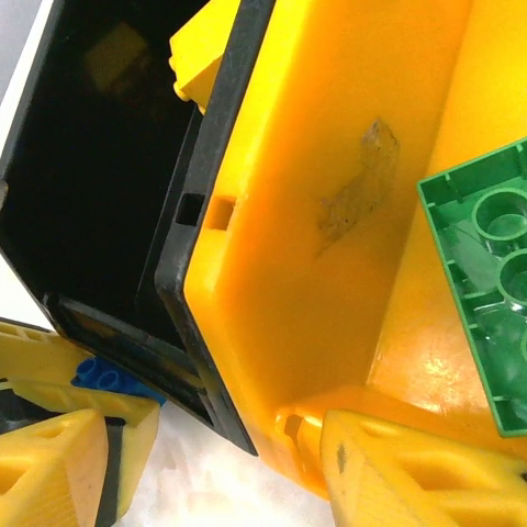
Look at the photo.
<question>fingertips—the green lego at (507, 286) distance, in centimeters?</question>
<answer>8.4 centimeters.</answer>
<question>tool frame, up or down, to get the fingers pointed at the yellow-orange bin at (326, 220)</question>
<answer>It's up in the gripper's frame.</answer>
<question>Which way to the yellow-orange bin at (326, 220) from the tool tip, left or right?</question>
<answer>It's right for the yellow-orange bin at (326, 220).</answer>
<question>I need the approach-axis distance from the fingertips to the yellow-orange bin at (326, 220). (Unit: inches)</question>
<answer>1.2 inches forward.</answer>
